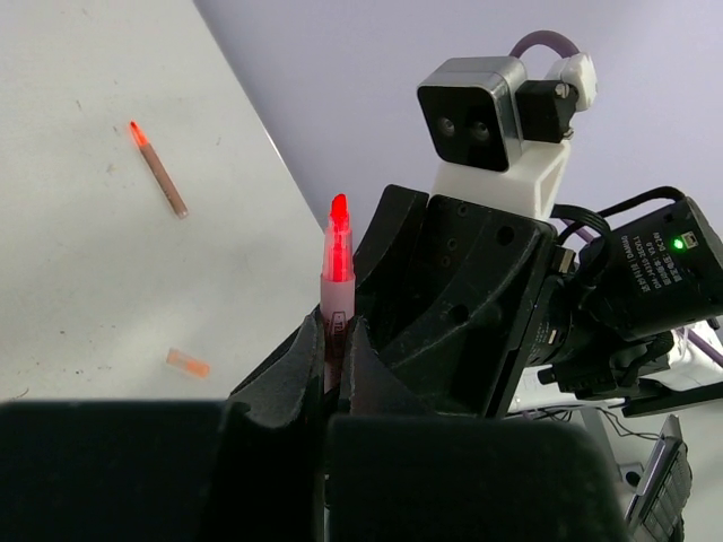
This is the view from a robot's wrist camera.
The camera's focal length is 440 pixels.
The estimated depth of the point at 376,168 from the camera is 708 mm.
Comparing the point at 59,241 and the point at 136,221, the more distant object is the point at 136,221.
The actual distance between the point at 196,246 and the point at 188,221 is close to 28 mm.
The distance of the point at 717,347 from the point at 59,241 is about 570 mm.
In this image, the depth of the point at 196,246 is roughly 467 mm.
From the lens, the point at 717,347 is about 395 mm away.
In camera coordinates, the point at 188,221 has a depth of 470 mm.
